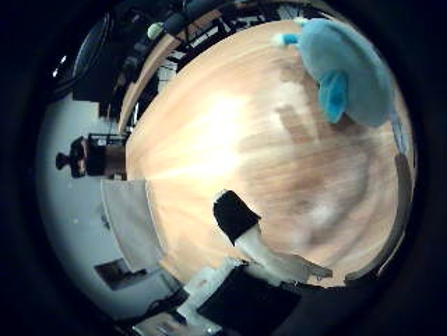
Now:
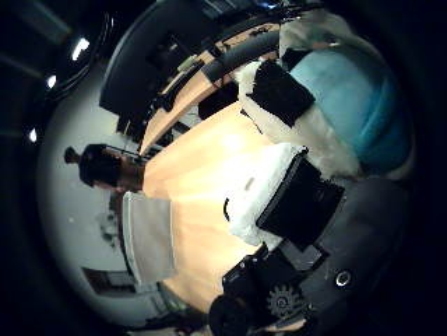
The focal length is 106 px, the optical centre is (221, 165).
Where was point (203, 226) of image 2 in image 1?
[175, 208]
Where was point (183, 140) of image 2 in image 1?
[152, 111]
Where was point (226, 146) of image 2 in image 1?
[190, 106]
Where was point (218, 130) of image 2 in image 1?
[182, 89]
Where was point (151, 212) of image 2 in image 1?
[126, 196]
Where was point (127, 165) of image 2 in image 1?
[112, 151]
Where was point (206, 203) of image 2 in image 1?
[174, 182]
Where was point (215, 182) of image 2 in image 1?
[180, 156]
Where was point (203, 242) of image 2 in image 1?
[178, 226]
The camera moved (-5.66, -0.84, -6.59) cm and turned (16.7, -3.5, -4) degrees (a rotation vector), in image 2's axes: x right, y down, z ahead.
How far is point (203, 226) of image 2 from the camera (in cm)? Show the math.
Match in image 1: (175, 208)
Lens distortion: too large to triangulate
Depth by eye ≈ 26.4 cm
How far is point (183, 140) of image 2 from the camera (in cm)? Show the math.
Match in image 1: (152, 111)
Lens distortion: too large to triangulate
Depth by eye ≈ 43.1 cm
